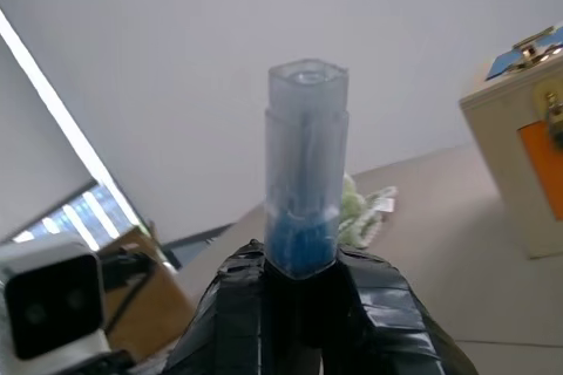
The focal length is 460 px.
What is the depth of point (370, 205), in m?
0.531
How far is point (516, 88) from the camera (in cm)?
27.9
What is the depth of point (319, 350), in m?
0.081
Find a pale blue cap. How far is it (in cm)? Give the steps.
Location: (307, 163)
Endpoints: (305, 278), (307, 60)
Span in the image = √((307 - 305)² + (278 - 60)²) = 218 px
Real span ≈ 3.4 cm
Distance from the camera = focal length · real span / span in the image = 460 · 3.4 / 218 = 7.2 cm
